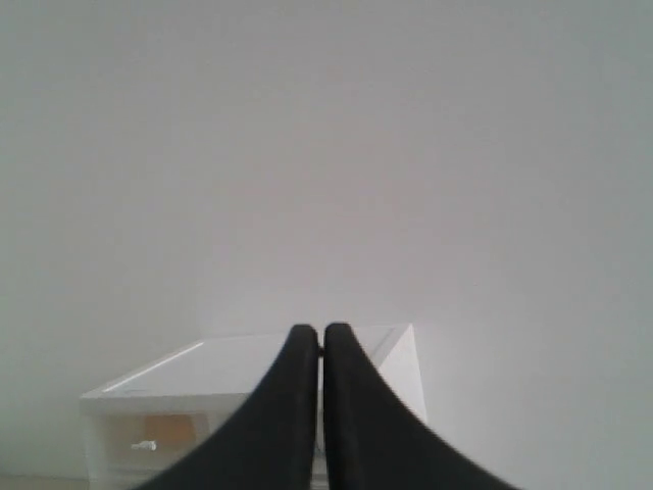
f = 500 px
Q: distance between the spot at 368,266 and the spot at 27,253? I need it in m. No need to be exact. 0.65 metres.
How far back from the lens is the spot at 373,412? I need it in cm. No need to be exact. 8 centimetres.
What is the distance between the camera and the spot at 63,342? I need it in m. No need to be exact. 0.92 metres.
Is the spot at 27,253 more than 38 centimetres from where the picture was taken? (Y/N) Y.
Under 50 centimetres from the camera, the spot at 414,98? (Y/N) N.
